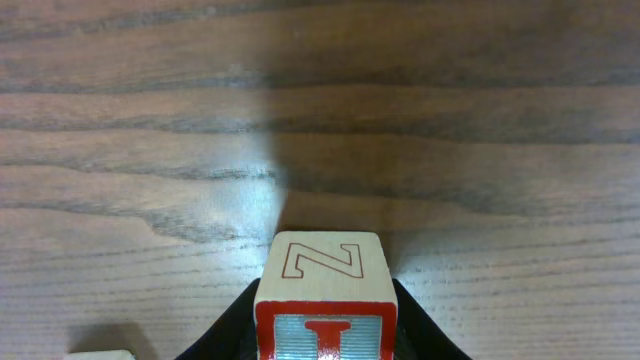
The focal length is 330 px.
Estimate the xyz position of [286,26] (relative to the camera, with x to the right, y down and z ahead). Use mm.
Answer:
(-8, -35, 74)

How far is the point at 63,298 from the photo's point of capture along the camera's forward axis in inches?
4.64

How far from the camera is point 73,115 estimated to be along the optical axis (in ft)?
0.29

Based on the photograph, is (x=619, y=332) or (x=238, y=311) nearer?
(x=238, y=311)

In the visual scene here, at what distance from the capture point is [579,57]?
0.232ft

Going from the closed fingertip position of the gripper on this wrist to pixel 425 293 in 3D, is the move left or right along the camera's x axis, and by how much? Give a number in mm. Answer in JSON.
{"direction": "right", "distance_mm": 33}

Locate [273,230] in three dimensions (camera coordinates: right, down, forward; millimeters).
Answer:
(-15, 15, 97)

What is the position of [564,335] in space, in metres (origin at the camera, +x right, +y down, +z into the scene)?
(0.078, 0.050, 0.104)

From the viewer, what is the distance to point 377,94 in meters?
0.08

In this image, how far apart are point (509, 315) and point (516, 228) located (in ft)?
0.11

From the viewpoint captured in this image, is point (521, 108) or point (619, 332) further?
point (619, 332)

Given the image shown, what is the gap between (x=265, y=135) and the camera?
0.279ft

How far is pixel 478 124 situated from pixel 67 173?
0.12 m

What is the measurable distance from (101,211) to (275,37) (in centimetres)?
7.6

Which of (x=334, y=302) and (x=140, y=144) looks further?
(x=140, y=144)

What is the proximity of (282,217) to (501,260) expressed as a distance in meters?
0.07

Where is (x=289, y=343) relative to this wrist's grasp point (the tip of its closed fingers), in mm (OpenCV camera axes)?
(-6, 1, -26)

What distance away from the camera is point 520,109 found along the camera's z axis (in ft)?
0.25

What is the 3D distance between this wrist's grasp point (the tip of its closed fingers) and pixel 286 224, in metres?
0.02

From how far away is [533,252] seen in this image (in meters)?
0.09

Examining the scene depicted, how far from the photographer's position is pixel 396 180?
0.09 metres

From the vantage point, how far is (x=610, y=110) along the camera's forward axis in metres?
0.07

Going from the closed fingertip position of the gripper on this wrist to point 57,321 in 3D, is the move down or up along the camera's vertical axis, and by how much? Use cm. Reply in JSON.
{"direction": "down", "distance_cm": 2.0}

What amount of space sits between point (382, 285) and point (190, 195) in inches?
2.35
